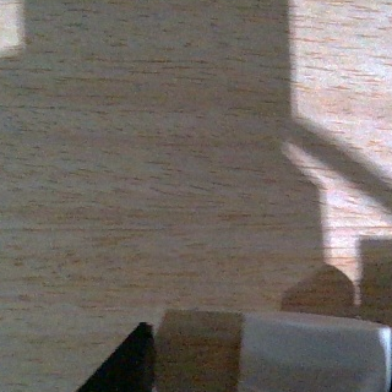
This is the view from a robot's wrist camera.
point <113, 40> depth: 11.2 centimetres
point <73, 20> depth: 11.4 centimetres
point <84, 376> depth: 10.3 centimetres
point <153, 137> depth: 10.9 centimetres
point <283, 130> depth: 10.7 centimetres
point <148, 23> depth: 11.2 centimetres
